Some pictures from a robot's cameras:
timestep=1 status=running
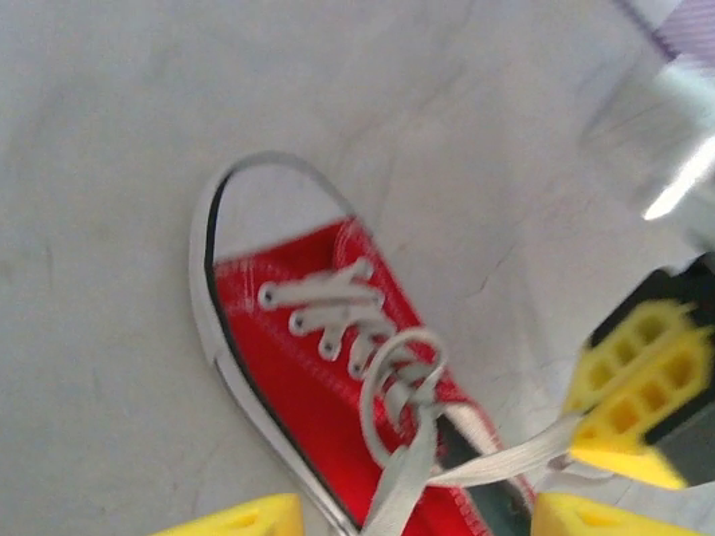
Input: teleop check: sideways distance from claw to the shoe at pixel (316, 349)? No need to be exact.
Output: left: 41 mm
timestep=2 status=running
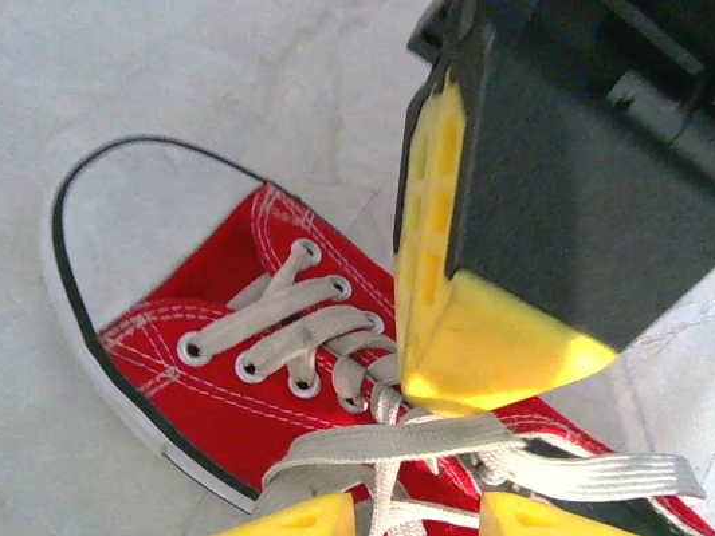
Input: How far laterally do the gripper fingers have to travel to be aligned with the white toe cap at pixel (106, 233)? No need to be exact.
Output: left: 90 mm
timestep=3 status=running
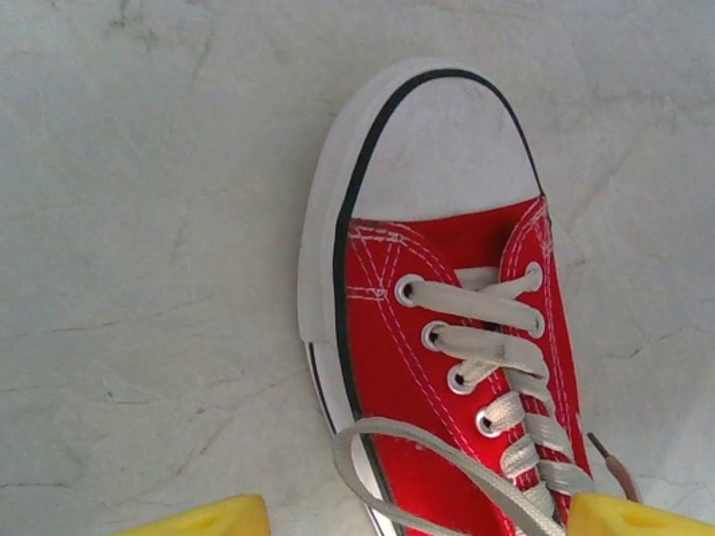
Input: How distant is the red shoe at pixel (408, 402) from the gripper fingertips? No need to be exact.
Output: around 68 mm
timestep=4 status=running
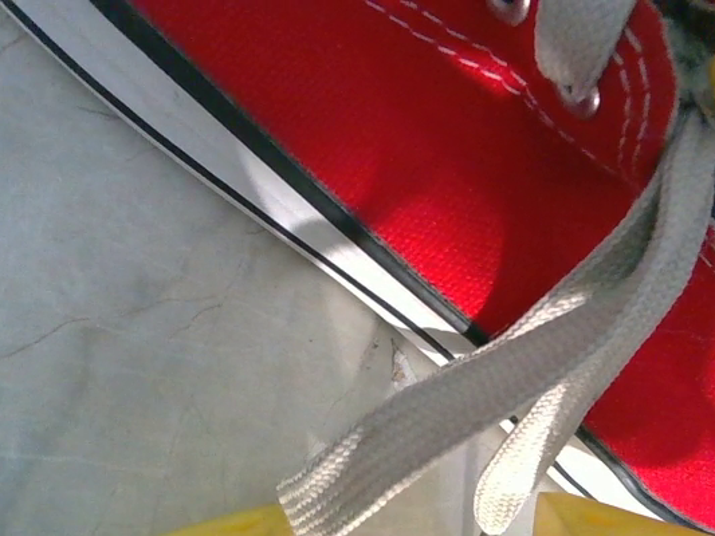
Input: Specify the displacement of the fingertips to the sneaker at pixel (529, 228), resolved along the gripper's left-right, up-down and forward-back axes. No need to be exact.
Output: right: 16 mm, then up: 52 mm, then forward: 5 mm
